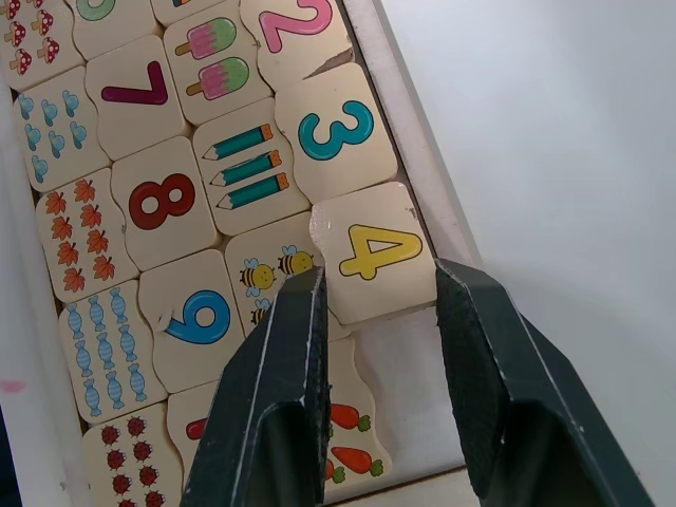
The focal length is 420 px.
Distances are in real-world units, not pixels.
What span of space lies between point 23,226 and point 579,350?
0.166m

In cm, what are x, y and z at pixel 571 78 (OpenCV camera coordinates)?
(6.3, -4.5, 10.7)

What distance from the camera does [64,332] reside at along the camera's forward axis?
122mm

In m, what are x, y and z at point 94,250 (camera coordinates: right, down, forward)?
(-0.072, 0.001, 0.122)

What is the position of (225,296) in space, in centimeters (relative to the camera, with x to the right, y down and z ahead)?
(-3.0, 1.3, 11.4)

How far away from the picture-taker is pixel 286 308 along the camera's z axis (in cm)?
7.7

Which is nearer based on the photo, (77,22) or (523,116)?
(523,116)

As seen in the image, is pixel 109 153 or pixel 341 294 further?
pixel 109 153

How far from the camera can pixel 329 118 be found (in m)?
0.114

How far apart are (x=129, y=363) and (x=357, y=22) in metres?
0.118

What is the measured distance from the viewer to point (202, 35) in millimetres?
124

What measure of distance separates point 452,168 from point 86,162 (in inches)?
4.32

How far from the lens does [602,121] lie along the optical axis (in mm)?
105

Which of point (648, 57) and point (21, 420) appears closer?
point (648, 57)

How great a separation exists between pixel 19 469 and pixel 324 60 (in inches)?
6.02

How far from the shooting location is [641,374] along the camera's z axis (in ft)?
0.318

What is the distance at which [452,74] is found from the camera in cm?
11.2

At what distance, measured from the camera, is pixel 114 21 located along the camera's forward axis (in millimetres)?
130

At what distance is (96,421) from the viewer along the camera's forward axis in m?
0.117

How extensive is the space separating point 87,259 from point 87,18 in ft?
0.259

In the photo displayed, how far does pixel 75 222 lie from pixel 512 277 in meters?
0.127
